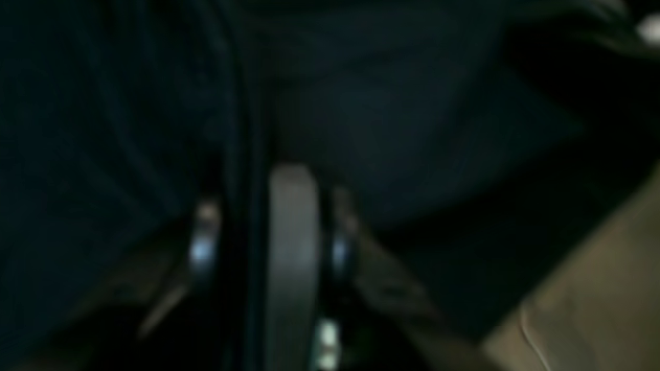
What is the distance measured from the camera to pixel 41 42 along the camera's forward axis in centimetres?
16.2

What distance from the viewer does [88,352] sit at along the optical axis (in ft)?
0.223

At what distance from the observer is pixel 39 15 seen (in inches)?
6.41

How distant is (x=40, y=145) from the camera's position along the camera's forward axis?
0.158 m

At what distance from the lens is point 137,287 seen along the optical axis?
0.274 feet

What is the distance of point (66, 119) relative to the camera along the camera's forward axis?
161 mm

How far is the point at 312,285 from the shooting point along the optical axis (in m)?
0.098

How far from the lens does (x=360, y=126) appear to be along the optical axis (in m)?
0.207
